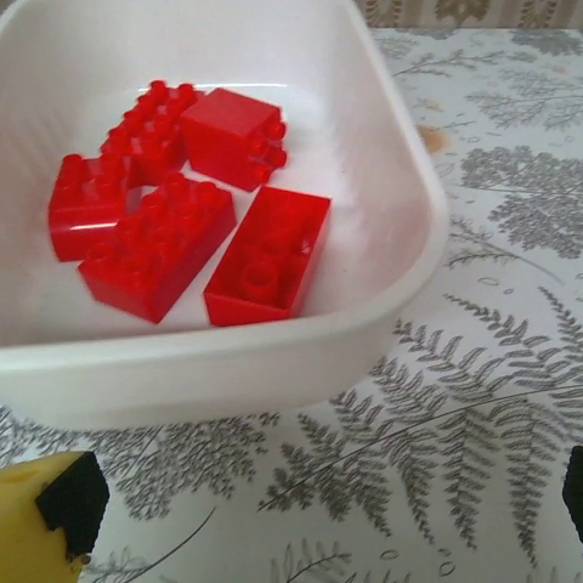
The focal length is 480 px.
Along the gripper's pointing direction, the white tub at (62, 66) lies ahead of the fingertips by 19.6 cm.
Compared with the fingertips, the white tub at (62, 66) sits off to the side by 13.7 cm to the left.
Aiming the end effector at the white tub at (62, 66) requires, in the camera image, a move up.
